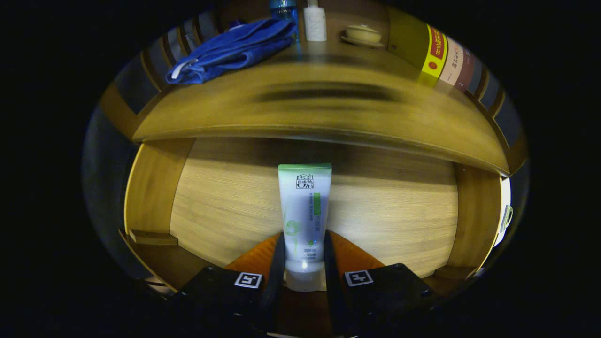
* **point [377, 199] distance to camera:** 18.0cm
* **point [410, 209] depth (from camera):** 17.0cm
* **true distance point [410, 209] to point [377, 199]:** 5.5cm
